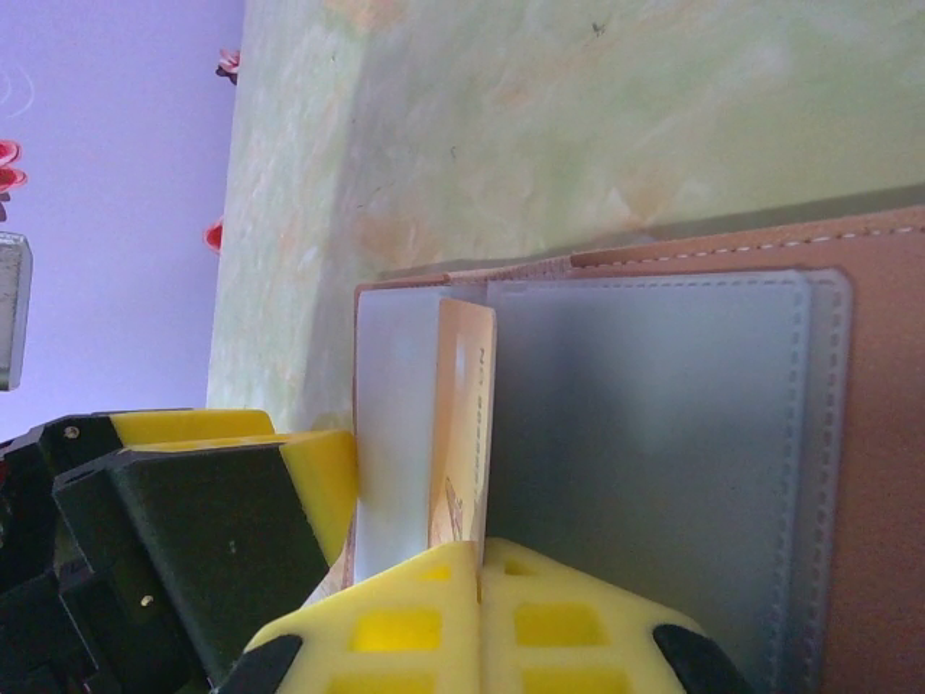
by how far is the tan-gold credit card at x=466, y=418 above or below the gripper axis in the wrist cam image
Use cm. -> 2 cm up
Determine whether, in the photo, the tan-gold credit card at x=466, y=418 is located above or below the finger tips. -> above
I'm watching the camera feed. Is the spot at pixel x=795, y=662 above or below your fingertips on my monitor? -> below
